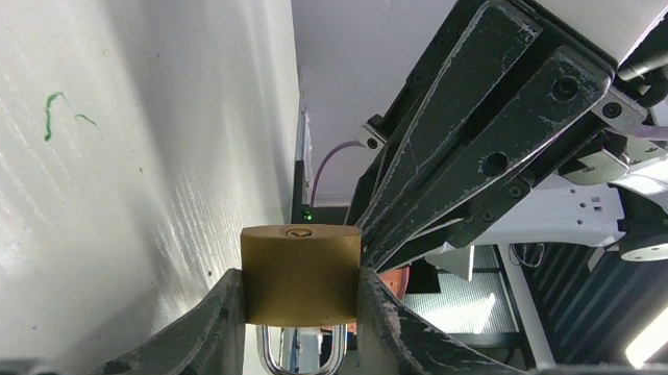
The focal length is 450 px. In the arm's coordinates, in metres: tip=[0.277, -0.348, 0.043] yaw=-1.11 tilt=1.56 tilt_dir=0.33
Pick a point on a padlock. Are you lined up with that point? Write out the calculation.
Padlock: at (299, 256)
Going straight down, the gripper lands at: (188, 279)
Offset right in the picture ~ -0.015 m (measured parallel to the ground, though from here the point appears right of the landing spot)
Offset up in the picture ~ -0.001 m
Picture right, in the arm's axes = (cos(yaw), sin(yaw)) = (cos(-1.11), sin(-1.11)) = (0.445, -0.896)
Picture up, in the arm's axes = (-sin(yaw), cos(yaw)) = (0.896, 0.445)
Move = offset right * picture right + offset up * picture up = -0.015 * (0.445, -0.896) + (-0.001) * (0.896, 0.445) = (-0.008, 0.013) m
Goal = tip + move = (0.277, -0.348) + (-0.008, 0.013) = (0.269, -0.335) m
Distance to move = sqrt((-0.008)**2 + 0.013**2) = 0.015 m
Lined up (within 0.02 m)? 0.015 < 0.02, so yes
